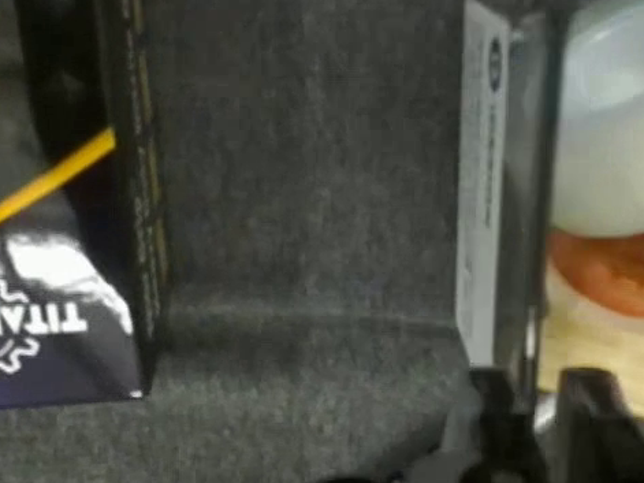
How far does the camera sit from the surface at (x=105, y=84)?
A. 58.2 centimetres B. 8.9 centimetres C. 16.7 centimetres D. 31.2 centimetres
C
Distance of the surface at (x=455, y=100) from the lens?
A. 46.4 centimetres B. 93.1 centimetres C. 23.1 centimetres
C
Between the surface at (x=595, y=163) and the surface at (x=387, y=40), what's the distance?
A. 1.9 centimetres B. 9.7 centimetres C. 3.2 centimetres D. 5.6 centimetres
D
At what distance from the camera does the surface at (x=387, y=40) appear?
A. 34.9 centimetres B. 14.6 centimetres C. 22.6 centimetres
C
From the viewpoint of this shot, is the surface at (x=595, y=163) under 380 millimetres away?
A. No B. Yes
B
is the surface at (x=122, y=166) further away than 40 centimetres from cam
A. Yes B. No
B
